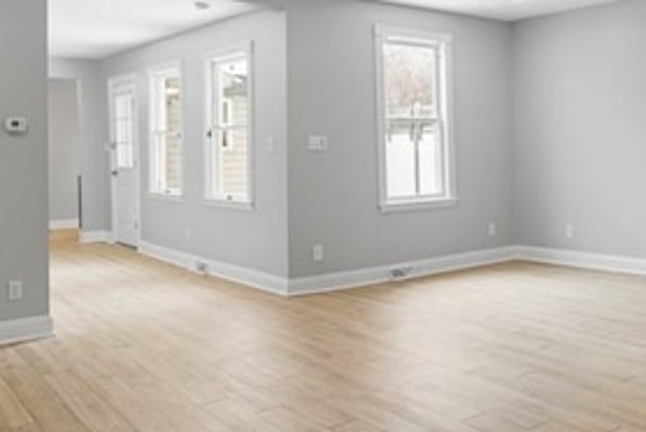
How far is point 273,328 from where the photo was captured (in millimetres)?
5056

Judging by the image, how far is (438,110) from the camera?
7.03 m

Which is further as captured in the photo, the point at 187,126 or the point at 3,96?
the point at 187,126

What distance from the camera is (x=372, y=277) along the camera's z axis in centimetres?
651

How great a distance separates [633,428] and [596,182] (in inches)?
164

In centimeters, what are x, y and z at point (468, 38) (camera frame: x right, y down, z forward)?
(163, -199, 705)

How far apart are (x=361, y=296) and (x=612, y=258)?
2686 mm

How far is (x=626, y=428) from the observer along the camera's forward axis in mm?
2943

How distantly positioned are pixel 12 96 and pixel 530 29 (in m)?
5.16

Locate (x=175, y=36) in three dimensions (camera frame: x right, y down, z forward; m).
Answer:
(-1.71, -2.19, 8.10)

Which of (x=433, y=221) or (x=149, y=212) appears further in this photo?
(x=149, y=212)

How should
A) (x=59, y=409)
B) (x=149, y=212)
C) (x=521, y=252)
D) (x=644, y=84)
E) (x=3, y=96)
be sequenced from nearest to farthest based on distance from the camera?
(x=59, y=409) → (x=3, y=96) → (x=644, y=84) → (x=521, y=252) → (x=149, y=212)

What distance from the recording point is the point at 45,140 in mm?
4952

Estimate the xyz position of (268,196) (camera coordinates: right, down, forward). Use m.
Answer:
(-0.47, -0.21, 6.37)

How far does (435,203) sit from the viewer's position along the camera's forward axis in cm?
691

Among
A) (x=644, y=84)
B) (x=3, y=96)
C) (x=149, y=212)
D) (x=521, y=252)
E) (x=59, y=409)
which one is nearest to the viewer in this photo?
(x=59, y=409)

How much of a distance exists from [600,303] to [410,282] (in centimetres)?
190

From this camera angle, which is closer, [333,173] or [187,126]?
[333,173]

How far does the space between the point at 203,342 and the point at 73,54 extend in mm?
6576

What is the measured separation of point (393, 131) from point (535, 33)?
80.8 inches

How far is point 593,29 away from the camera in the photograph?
645 centimetres

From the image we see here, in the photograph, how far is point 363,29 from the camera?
20.8 feet

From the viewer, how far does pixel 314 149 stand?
20.3ft
